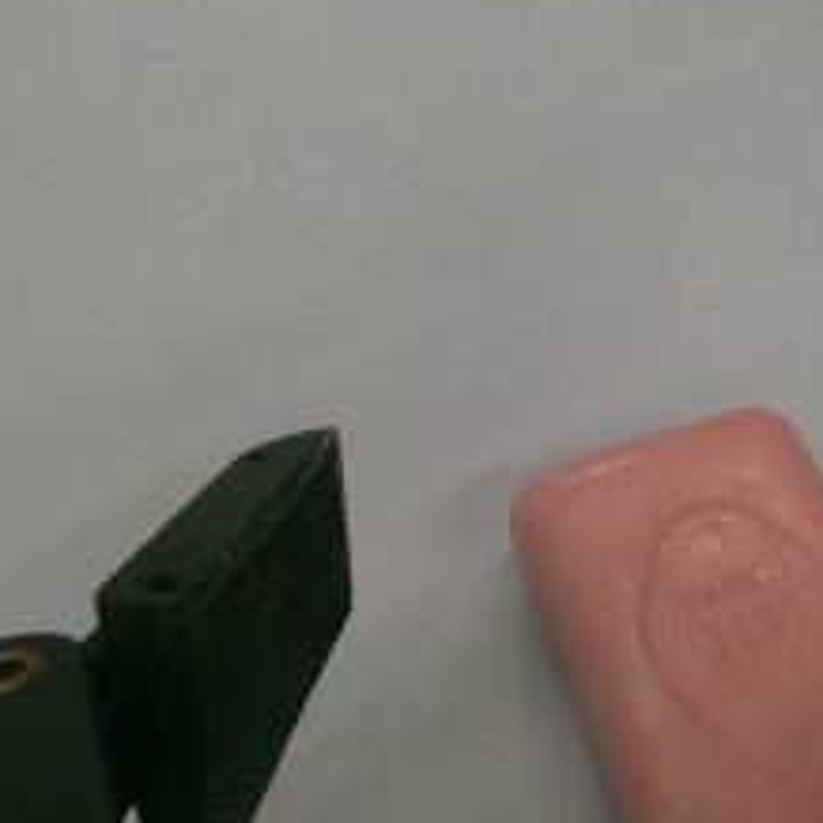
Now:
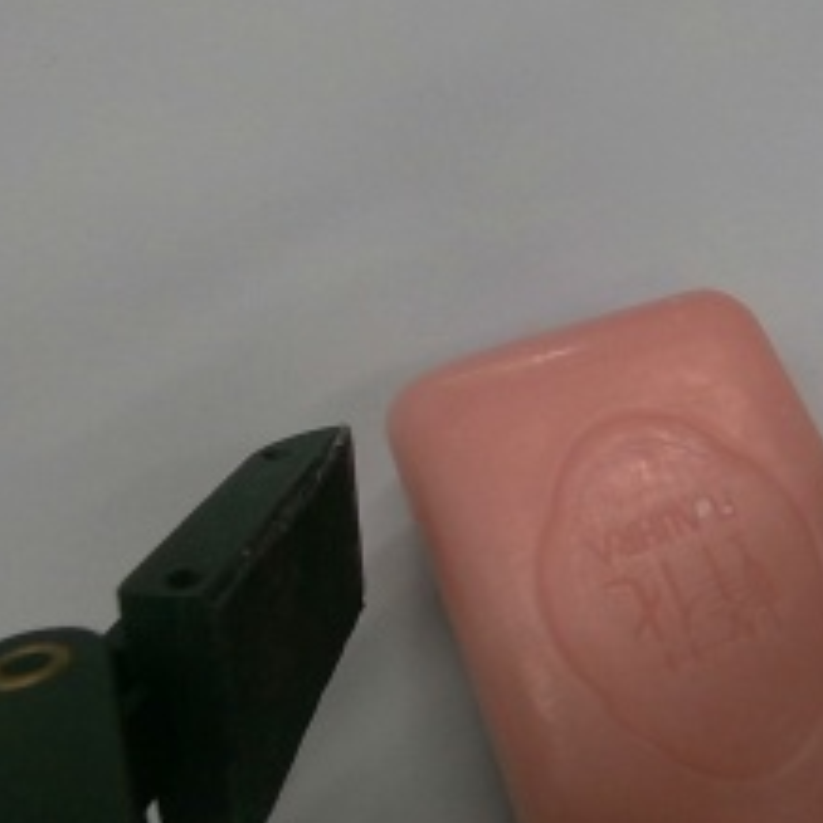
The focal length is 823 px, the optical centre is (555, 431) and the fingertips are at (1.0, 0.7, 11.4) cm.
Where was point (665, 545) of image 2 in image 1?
[736, 601]
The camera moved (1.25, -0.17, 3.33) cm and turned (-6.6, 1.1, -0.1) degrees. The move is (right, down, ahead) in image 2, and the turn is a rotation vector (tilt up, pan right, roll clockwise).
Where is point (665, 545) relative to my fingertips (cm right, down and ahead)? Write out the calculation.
Same point in image 1: (736, 601)
Lens distortion: small
Without the rotation = (736, 601) rotated by (6.6, -1.1, 0.1) degrees = (716, 504)
Disparity in x = 716 − 665 = 51 px
Pixels from centre = 716 − 555 = 161 px
Depth = (focal length × move right − pixels from centre × move ahead) / disparity = (823 × 1.25 − 161 × 3.33) / 51 = (1028.75 − 536.13) / 51 = 492.62 / 51 = 9.7 cm
Right of the camera = (x − centre x) × depth / focal length = (665 − 555) × 9.7 / 823 = 1.3 cm
Down from the camera = (y − centre y) × depth / focal length = (545 − 431) × 9.7 / 823 = 1.3 cm
Offset = (right, down, depth) − fingertips = (1.3, 1.3, 9.7) − (1.0, 0.7, 11.4) = (0.3, 0.6, -1.7) cm
Between the fingers? yes
